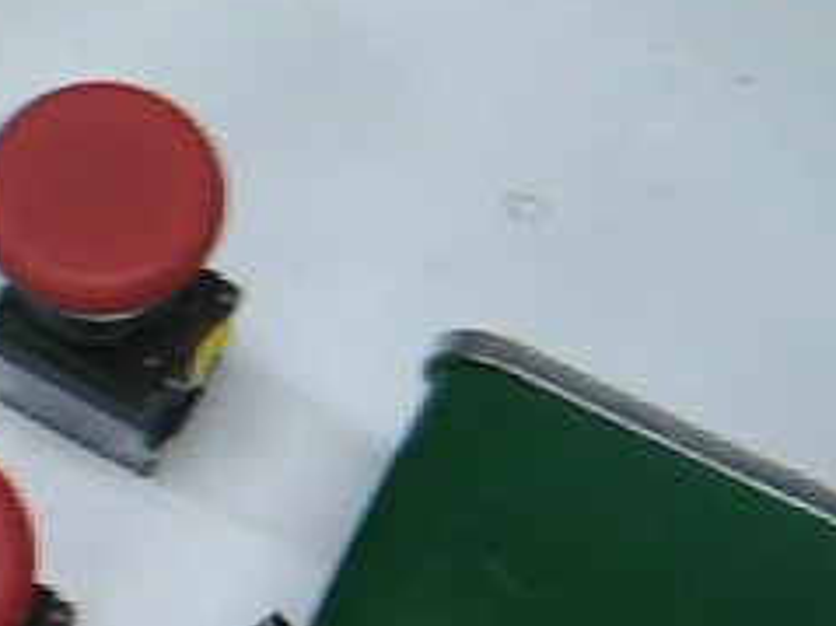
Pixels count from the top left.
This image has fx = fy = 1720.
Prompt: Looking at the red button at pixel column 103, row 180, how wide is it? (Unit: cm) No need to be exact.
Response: 4

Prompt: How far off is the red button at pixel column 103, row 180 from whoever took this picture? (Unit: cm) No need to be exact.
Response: 26

